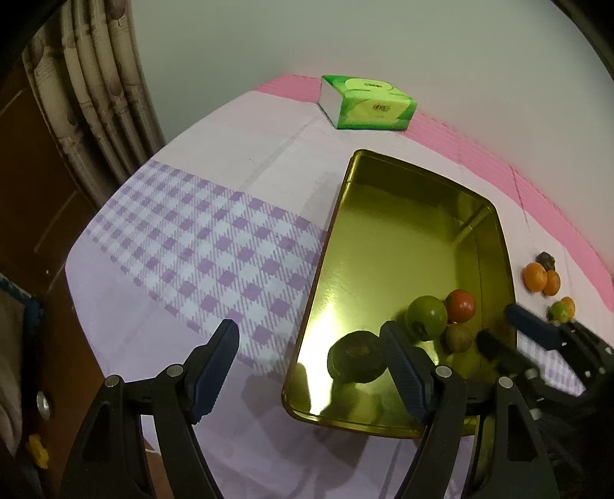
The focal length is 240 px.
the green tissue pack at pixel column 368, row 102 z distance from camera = 0.275m.
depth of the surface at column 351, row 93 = 0.265m.
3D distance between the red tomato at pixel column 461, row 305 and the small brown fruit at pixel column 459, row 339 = 0.029m.
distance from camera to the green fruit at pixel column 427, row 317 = 0.154m.
